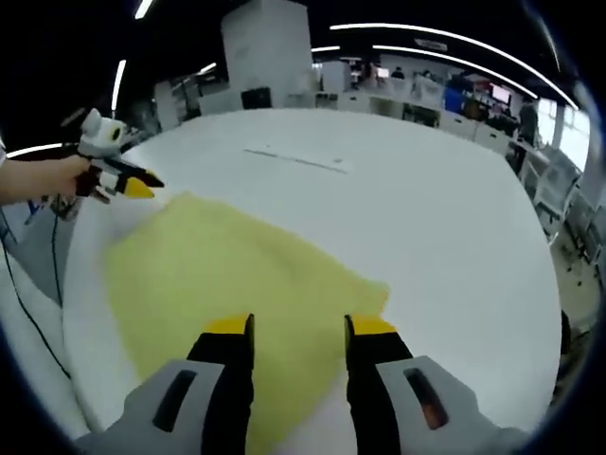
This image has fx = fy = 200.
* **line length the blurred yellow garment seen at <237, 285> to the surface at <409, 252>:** 18.0 centimetres
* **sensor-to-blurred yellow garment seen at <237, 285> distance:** 17.8 centimetres
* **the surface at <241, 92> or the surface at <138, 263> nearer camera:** The surface at <138, 263>
